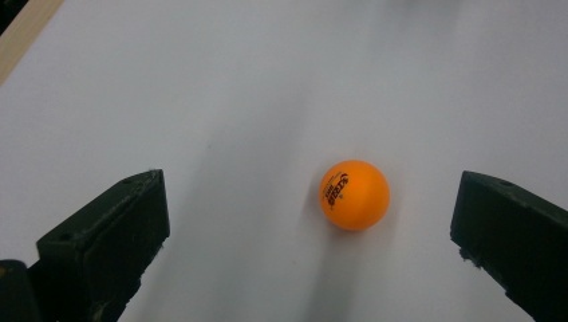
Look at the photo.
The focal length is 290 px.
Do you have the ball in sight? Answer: Yes
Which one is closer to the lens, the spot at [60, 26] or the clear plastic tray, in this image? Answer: Clear plastic tray not found
